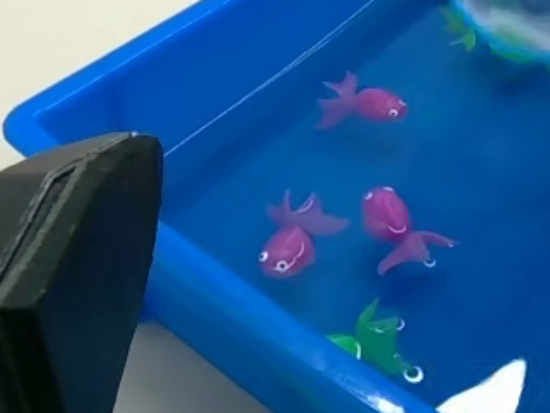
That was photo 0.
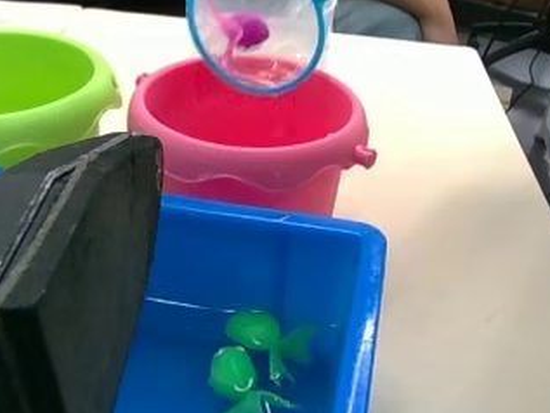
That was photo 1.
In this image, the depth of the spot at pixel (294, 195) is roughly 29.1 cm.
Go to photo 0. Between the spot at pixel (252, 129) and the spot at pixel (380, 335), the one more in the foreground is the spot at pixel (380, 335).
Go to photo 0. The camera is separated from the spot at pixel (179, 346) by 23.0 cm.
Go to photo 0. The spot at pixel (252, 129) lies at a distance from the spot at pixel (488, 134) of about 10.1 cm.
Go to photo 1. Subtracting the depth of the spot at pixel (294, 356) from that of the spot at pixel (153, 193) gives -17.8 cm.
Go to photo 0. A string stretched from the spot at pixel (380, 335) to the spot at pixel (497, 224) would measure 6.7 cm.
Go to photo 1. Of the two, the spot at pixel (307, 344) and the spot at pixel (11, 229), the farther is the spot at pixel (307, 344).
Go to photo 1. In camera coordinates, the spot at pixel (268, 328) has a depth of 27.3 cm.
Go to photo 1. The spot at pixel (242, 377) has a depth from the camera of 25.0 cm.
